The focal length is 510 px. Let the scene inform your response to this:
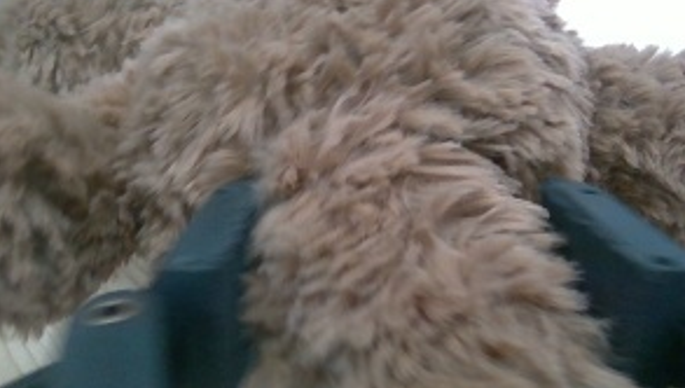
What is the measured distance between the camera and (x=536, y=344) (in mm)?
68

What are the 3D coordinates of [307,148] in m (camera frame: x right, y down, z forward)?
(-0.005, -0.007, 0.081)

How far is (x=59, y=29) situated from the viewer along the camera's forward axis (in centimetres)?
16.0

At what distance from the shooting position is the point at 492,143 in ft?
0.271

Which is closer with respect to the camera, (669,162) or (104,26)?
(669,162)

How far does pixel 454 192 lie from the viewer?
0.077 meters

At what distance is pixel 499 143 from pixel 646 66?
64mm

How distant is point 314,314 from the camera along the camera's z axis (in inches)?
2.74

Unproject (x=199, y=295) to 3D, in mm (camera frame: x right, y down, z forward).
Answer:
(-18, 13, 65)

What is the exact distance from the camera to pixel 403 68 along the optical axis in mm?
85

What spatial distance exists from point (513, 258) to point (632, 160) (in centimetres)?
6.4

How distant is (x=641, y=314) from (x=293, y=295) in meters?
0.046

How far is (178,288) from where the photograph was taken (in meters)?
0.066

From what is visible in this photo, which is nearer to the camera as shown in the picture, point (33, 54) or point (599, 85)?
point (599, 85)

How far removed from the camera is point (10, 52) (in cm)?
16.1

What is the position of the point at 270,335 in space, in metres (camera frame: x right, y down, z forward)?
(-0.010, 0.020, 0.071)

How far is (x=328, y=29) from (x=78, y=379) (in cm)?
6.5

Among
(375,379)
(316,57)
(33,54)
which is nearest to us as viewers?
(375,379)

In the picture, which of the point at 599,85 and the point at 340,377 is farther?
the point at 599,85

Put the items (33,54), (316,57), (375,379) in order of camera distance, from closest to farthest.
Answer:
(375,379) → (316,57) → (33,54)

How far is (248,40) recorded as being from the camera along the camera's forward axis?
0.307 feet

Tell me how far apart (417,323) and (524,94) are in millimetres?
43
